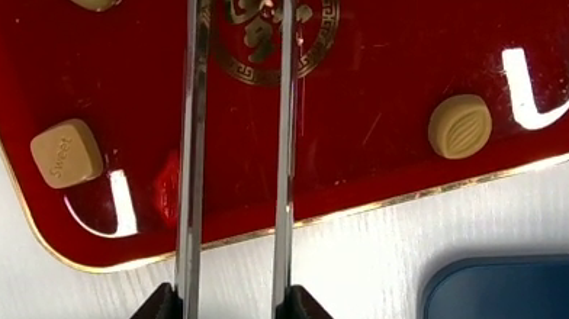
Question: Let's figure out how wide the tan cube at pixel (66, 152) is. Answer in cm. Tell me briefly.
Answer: Close to 2.7 cm.

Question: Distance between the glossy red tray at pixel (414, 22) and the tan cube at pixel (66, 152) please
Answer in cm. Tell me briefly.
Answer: Somewhere around 14.9 cm.

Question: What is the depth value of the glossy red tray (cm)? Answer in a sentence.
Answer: I'd estimate 21.7 cm.

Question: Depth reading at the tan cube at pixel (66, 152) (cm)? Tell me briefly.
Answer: Approximately 23.8 cm.

